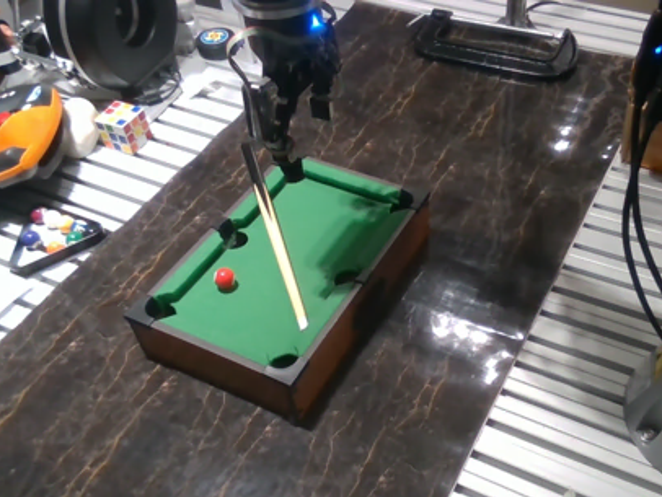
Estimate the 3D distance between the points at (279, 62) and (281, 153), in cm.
10.2
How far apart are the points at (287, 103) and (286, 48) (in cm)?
6.1
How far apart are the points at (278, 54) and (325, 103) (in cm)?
12.9
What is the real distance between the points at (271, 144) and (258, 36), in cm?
11.4
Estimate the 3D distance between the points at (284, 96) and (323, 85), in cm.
7.2
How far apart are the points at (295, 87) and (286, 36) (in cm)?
6.1
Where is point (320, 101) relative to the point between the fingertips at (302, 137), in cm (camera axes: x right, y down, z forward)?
1.9, -4.2, 0.9
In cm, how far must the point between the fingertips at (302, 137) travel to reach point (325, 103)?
4.8
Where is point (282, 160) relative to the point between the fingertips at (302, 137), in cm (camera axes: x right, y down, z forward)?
-1.6, 3.2, -3.6
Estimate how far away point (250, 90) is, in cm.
72.6
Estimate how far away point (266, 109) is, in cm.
73.5
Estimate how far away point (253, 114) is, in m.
0.742
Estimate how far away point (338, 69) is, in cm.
83.5
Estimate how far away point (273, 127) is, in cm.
75.5
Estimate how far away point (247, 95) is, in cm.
73.0
